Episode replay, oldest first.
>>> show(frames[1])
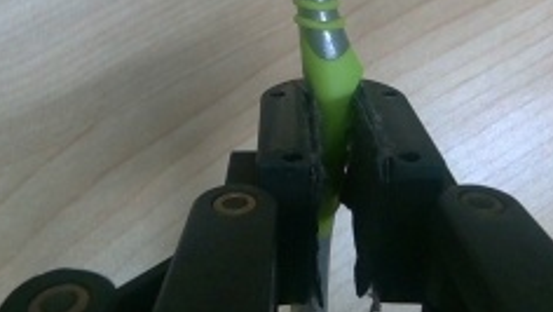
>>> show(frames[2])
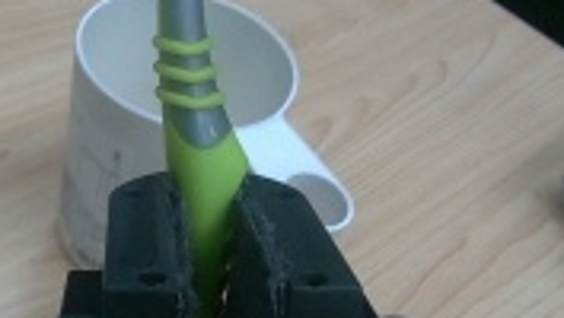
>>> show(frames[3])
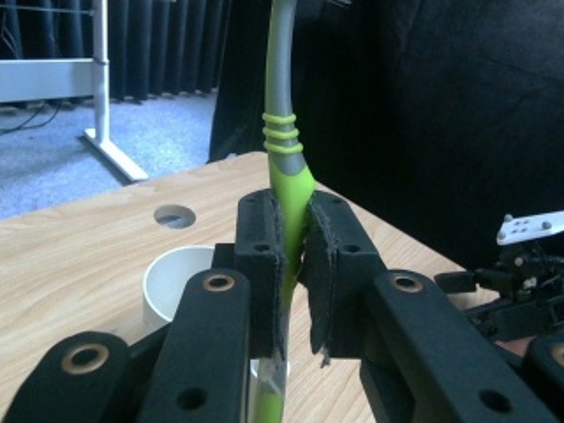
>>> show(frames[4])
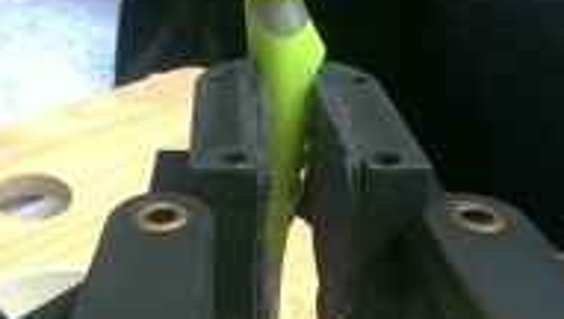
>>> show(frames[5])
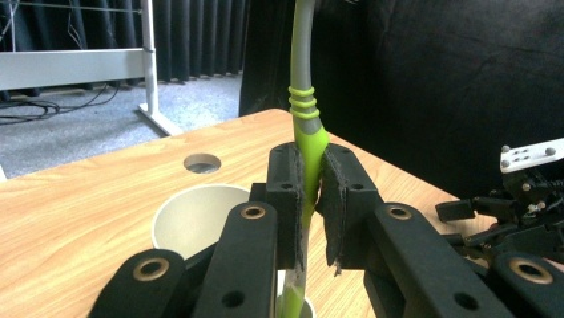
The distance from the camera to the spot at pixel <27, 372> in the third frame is 26.1 cm.
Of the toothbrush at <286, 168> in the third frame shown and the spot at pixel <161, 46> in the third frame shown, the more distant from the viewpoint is the spot at pixel <161, 46> in the third frame shown.
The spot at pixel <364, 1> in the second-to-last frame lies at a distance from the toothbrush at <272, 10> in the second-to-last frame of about 132.8 cm.
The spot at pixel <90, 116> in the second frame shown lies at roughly 21.6 cm from the camera.
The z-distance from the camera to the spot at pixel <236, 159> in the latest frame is 41.1 cm.
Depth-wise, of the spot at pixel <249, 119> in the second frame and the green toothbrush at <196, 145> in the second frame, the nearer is the green toothbrush at <196, 145> in the second frame.
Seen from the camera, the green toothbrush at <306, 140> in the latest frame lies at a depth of 9.9 cm.
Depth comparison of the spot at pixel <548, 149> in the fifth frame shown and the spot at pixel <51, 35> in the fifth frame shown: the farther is the spot at pixel <51, 35> in the fifth frame shown.
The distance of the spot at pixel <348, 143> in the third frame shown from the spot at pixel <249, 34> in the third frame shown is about 53.5 cm.
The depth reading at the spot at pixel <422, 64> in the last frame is 110.9 cm.
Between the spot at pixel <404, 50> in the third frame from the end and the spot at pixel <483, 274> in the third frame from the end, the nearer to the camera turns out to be the spot at pixel <483, 274> in the third frame from the end.
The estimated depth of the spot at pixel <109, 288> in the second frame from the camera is 7.6 cm.
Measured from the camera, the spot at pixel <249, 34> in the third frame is 135.8 cm away.
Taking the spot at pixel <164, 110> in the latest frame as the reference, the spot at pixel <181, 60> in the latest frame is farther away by 35.3 cm.
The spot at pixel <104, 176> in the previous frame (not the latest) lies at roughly 43.3 cm from the camera.
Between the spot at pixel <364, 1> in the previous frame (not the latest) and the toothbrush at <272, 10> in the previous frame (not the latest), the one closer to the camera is the toothbrush at <272, 10> in the previous frame (not the latest).
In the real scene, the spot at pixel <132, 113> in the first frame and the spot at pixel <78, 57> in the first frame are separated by 2.3 cm, point to point.
